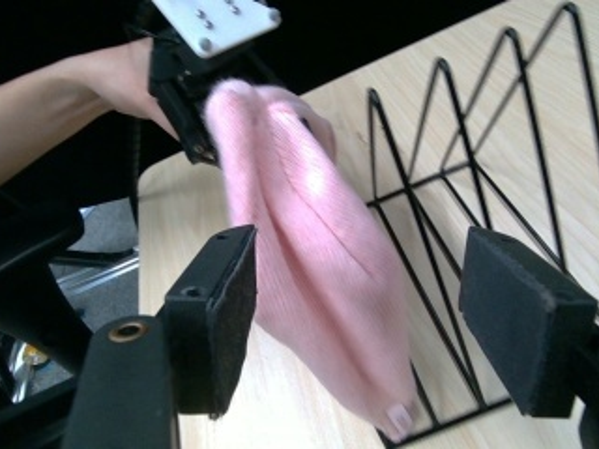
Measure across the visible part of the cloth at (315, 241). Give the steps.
True size ≈ 16.3 cm
Endpoints: (278, 89), (358, 414)
Size in pixels = √((358 - 278)² + (414 - 89)²) = 335 px
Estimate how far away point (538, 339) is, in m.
0.073
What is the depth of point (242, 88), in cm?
17.0
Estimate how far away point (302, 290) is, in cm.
16.7
